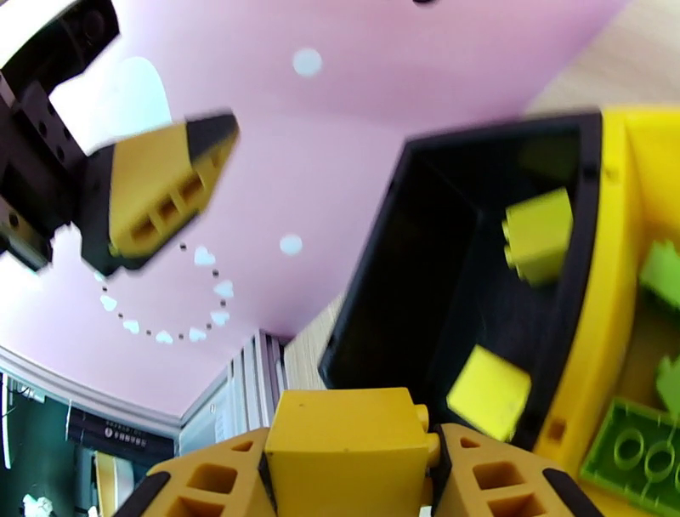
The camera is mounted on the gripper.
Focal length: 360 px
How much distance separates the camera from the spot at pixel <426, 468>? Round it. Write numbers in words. Seven centimetres.
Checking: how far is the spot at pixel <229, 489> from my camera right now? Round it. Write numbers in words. Seven centimetres.
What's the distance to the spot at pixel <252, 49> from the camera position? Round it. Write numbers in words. Twenty-three centimetres.
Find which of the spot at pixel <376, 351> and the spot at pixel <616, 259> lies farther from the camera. The spot at pixel <376, 351>.
